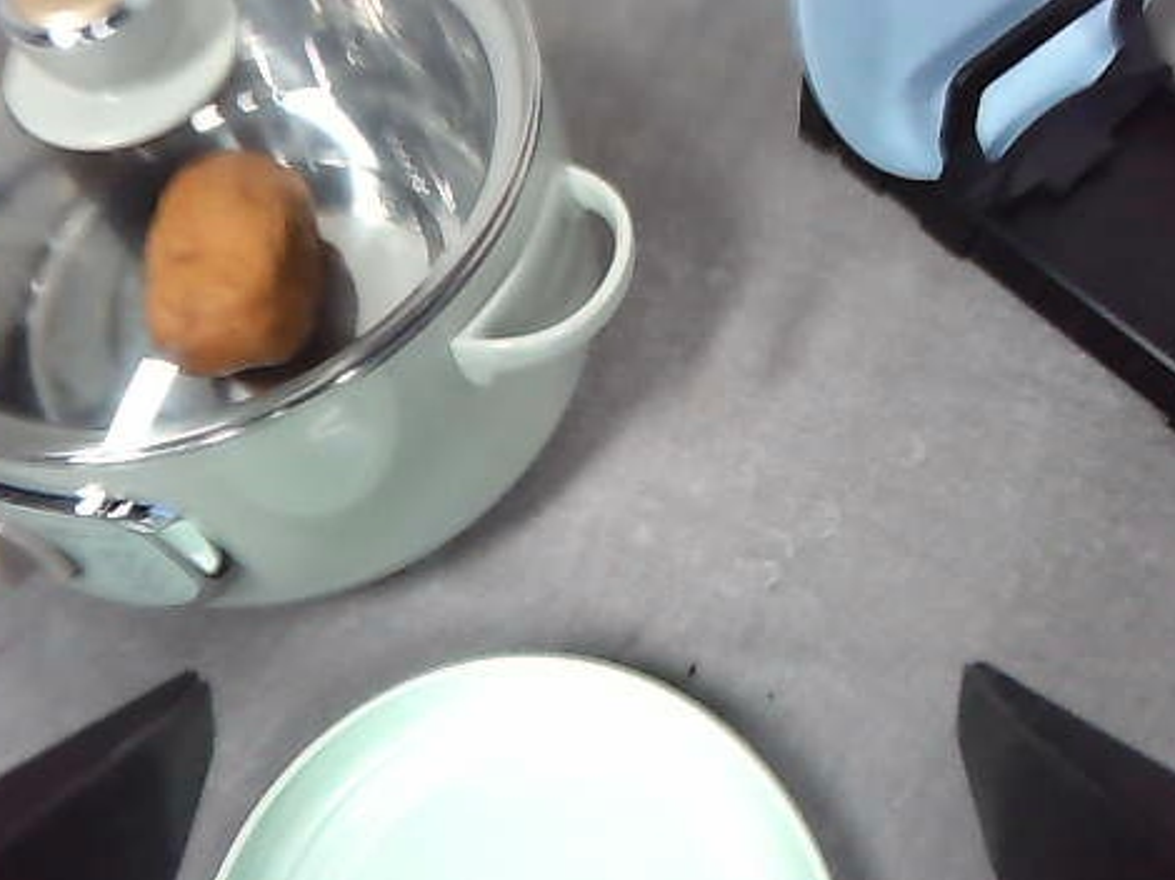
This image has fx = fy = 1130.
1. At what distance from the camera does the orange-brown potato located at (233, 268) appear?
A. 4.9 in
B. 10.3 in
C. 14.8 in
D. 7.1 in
C
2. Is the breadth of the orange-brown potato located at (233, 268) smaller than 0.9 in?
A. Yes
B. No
B
